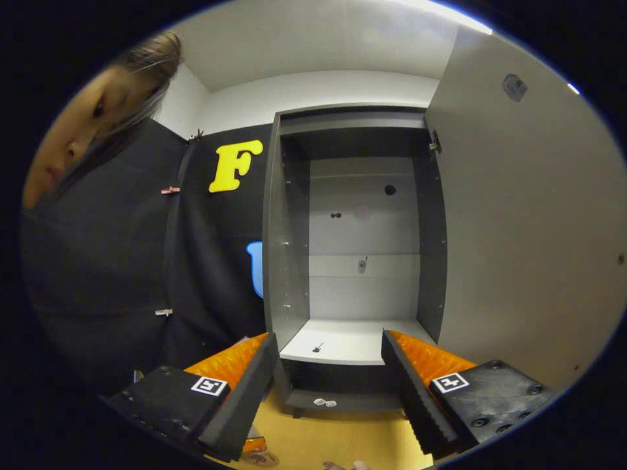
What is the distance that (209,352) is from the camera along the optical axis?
0.833m

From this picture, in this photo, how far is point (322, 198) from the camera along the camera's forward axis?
2.188ft

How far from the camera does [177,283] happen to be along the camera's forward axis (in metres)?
0.886

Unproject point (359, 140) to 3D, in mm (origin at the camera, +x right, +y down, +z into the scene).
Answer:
(110, -269, 464)

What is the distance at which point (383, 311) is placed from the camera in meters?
0.587

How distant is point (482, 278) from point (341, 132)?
42.3 centimetres

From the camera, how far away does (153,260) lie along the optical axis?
0.799 m

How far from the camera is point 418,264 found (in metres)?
0.576

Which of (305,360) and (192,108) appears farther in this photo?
(192,108)

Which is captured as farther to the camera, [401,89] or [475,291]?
[401,89]

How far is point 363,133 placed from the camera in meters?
0.418

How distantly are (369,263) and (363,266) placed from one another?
2.3 cm

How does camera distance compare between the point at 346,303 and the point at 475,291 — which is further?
the point at 346,303

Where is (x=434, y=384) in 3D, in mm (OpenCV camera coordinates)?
(51, 75, 58)

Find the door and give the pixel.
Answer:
(535, 241)

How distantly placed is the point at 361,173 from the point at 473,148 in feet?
1.477

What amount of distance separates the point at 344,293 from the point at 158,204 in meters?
0.999

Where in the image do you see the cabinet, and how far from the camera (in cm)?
(359, 228), 63.4 cm

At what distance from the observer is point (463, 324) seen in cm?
23.9
